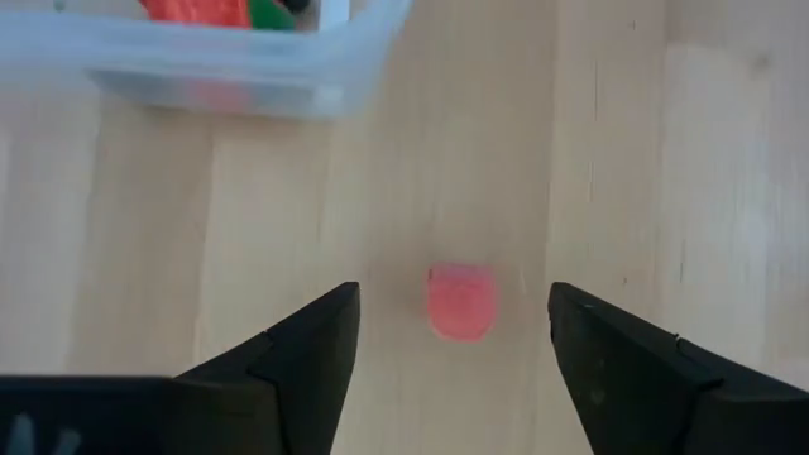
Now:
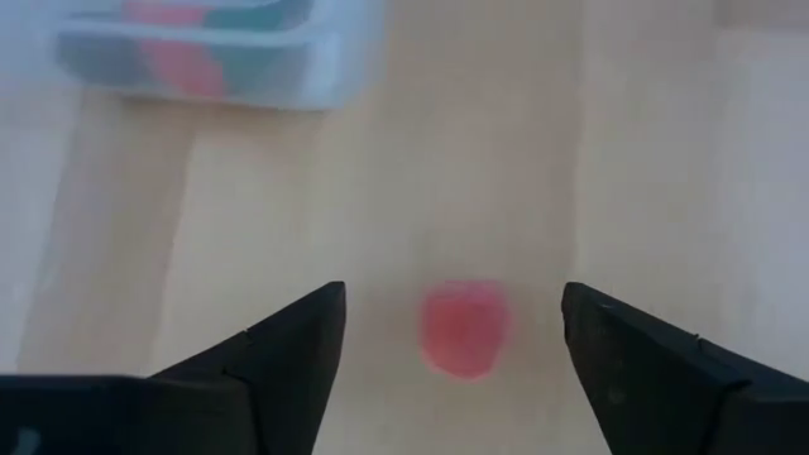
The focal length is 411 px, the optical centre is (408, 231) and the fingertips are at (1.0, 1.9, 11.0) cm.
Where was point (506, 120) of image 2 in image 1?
[490, 123]
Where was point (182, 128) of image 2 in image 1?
[202, 135]
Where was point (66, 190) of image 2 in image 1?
[97, 192]
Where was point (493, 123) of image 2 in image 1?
[479, 125]
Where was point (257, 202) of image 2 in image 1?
[277, 202]
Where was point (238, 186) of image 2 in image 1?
[259, 188]
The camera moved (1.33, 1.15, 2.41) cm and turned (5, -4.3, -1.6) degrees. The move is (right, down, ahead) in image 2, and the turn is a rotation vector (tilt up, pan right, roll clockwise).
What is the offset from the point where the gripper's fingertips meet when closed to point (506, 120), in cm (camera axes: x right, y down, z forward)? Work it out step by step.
Same point in image 1: (490, 123)
Lens distortion: small
Without the rotation = (490, 123) rotated by (-5, 4.3, 1.6) degrees = (523, 162)
Disparity in y = 162 − 120 = 42 px
Pixels from centre = 162 − 231 = -69 px
Depth = (focal length × move down − pixels from centre × move ahead) / disparity = (411 × 1.15 − (-69) × 2.41) / 42 = (472.65 − (-166.29)) / 42 = 638.94 / 42 = 15.2 cm
Right of the camera = (x − centre x) × depth / focal length = (506 − 408) × 15.2 / 411 = 3.6 cm
Down from the camera = (y − centre y) × depth / focal length = (120 − 231) × 15.2 / 411 = -4.1 cm
From the fingertips = (right, down, depth) − fingertips = (3.6, -4.1, 15.2) − (1.0, 1.9, 11.0) = (2.6, -6.0, 4.2) cm
Would closing now pinch that exact spot? no
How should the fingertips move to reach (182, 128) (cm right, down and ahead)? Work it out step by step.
Same point in image 1: (202, 135)
Lens distortion: small
Without the rotation = (202, 135) rotated by (-5, 4.3, 1.6) degrees = (244, 170)
Disparity in x = 244 − 182 = 62 px
Pixels from centre = 244 − 408 = -164 px
Depth = (focal length × move right − pixels from centre × move ahead) / disparity = (411 × 1.33 − (-164) × 2.41) / 62 = (546.63 − (-395.24)) / 62 = 941.87 / 62 = 15.2 cm
Right of the camera = (x − centre x) × depth / focal length = (182 − 408) × 15.2 / 411 = -8.4 cm
Down from the camera = (y − centre y) × depth / focal length = (128 − 231) × 15.2 / 411 = -3.8 cm
From the fingertips = (right, down, depth) − fingertips = (-8.4, -3.8, 15.2) − (1.0, 1.9, 11.0) = (-9.4, -5.7, 4.2) cm
Would closing now pinch that exact spot? no
